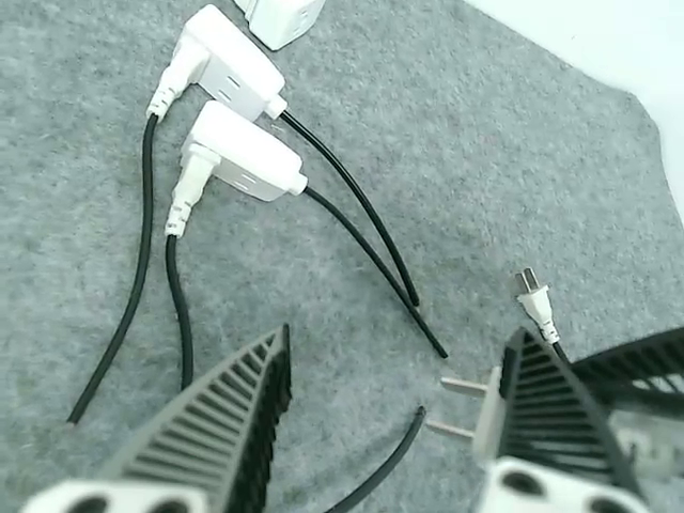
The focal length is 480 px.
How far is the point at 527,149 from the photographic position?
420 mm

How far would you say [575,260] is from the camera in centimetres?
40.0

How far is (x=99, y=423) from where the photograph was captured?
0.568ft

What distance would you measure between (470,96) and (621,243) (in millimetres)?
207

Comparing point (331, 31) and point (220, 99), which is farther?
point (331, 31)

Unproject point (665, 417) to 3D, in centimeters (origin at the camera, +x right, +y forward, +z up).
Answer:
(6.9, 10.2, -3.4)

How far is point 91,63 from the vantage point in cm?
22.1

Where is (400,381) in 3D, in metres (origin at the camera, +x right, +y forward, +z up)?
(0.032, 0.256, -0.066)

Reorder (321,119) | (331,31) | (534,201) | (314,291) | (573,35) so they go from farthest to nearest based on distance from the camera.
(573,35), (534,201), (331,31), (321,119), (314,291)

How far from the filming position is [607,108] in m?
0.56

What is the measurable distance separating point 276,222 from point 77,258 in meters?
0.09

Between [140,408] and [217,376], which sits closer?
[217,376]

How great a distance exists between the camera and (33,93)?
7.91 inches

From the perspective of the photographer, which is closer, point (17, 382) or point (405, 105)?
point (17, 382)

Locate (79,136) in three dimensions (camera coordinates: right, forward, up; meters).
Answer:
(-0.111, 0.206, 0.052)

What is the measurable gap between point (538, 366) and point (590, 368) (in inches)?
1.24

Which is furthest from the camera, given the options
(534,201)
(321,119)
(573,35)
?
(573,35)

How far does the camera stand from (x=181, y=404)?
0.299ft

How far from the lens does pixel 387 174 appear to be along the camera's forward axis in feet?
1.01

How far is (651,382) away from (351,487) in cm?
15.0

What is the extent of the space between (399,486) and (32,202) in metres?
0.20

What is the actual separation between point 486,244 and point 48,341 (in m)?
0.27

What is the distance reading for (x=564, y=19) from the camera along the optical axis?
487mm
